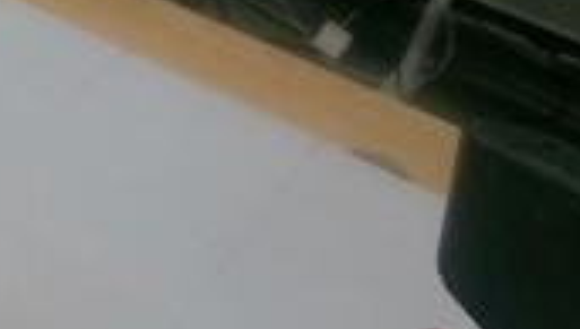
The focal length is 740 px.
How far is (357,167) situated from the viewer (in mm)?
391

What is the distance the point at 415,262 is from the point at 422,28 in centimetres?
136.1

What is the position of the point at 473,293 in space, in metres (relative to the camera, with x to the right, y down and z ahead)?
(0.022, 0.016, 0.101)

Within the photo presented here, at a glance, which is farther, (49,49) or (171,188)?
(49,49)

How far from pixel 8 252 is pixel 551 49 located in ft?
6.16

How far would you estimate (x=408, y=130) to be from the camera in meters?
0.46

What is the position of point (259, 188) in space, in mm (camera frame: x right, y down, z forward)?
(-16, 11, 359)

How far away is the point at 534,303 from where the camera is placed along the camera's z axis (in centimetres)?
9.1

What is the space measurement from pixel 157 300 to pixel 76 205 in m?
0.06

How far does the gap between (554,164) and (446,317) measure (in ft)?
0.82

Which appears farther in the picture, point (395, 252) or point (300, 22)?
point (300, 22)

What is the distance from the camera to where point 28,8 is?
0.43 m

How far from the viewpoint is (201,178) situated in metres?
0.35

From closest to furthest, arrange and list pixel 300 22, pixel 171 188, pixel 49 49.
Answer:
pixel 171 188 < pixel 49 49 < pixel 300 22

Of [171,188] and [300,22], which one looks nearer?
[171,188]

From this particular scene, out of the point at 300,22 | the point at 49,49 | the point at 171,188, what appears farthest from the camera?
the point at 300,22

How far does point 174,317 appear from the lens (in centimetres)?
28.8

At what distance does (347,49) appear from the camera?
1818 mm

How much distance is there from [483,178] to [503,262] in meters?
0.01

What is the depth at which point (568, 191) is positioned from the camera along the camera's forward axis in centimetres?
8.6

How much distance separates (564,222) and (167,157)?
0.28m

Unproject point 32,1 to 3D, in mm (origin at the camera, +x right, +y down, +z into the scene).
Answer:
(-169, -108, 463)

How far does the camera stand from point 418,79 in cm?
171.9
